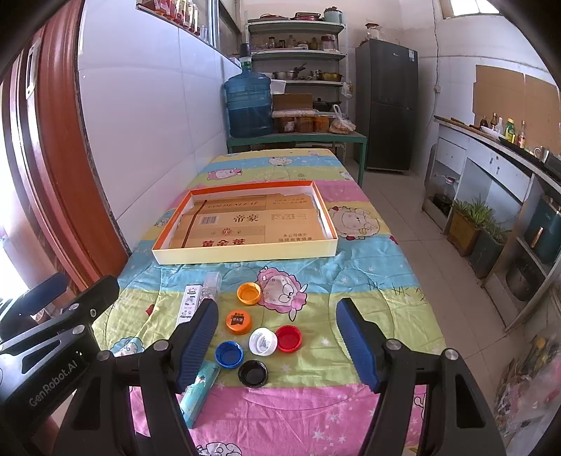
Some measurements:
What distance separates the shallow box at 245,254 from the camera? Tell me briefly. Depth: 12.7 inches.
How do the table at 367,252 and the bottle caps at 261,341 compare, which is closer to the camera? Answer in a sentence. It looks like the bottle caps is nearer.
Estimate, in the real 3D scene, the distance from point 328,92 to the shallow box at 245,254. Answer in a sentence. I'd say 96.7 inches.
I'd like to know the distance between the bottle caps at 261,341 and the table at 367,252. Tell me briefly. About 8.9 inches.
